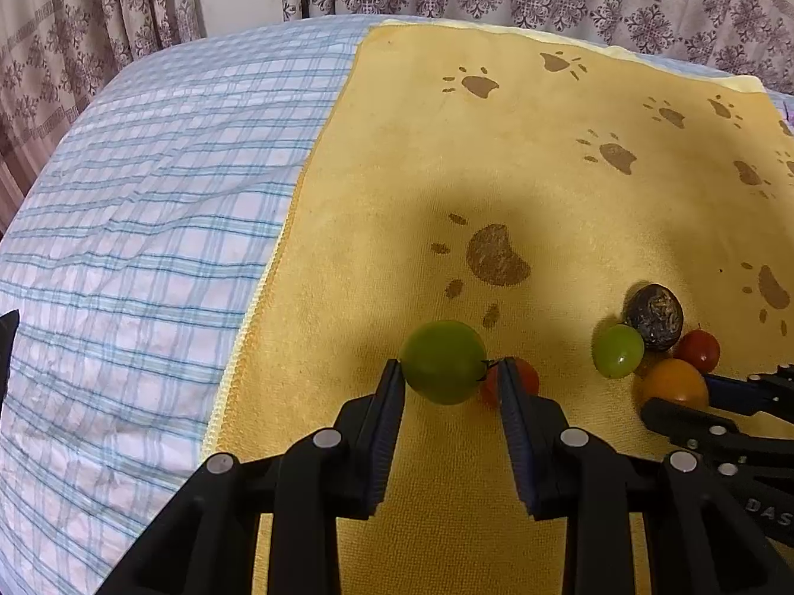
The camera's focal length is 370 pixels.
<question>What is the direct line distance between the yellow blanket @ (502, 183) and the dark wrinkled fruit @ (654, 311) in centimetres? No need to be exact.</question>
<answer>14 cm.</answer>
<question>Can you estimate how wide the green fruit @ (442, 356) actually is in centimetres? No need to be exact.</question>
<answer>3 cm.</answer>
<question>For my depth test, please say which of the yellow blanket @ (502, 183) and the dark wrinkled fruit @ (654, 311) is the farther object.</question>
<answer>The yellow blanket.</answer>
